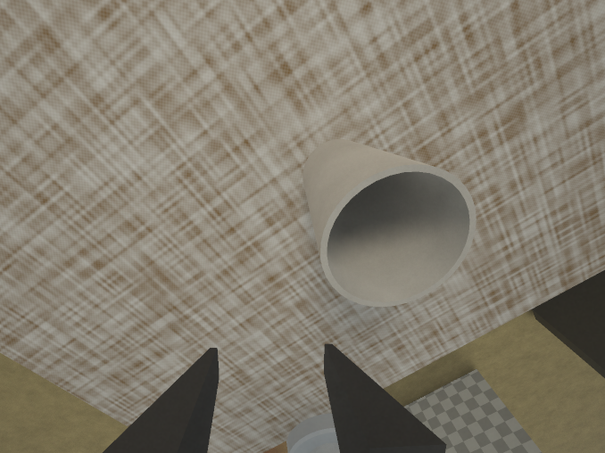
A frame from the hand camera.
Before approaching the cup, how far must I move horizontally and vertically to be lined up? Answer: Right: 74 millimetres; up: 54 millimetres.
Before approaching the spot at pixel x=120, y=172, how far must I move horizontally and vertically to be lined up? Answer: Left: 100 millimetres; up: 84 millimetres.
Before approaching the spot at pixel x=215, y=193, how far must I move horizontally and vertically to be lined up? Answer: Left: 39 millimetres; up: 68 millimetres.
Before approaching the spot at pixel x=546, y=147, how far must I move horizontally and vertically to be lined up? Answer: Right: 214 millimetres; up: 101 millimetres.
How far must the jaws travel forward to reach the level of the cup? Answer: 64 millimetres.
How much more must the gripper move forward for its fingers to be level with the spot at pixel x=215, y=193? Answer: 103 millimetres.
